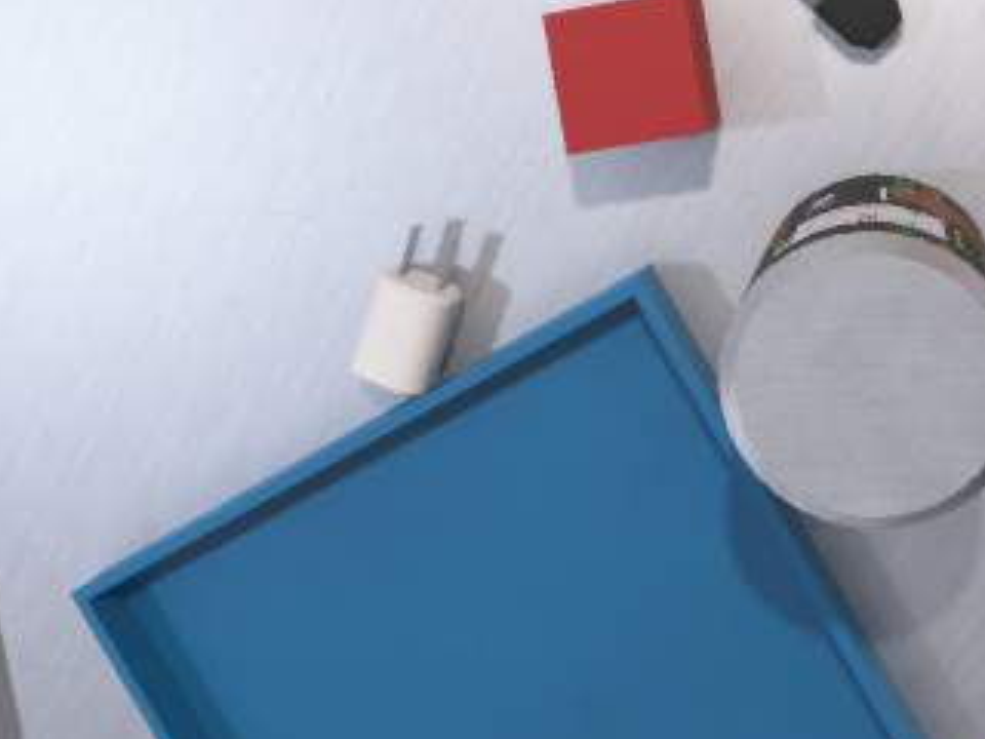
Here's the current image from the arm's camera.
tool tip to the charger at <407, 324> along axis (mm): 316
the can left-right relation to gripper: right
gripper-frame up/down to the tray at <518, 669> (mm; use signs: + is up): -287
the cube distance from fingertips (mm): 330
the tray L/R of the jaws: left
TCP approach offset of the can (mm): 207
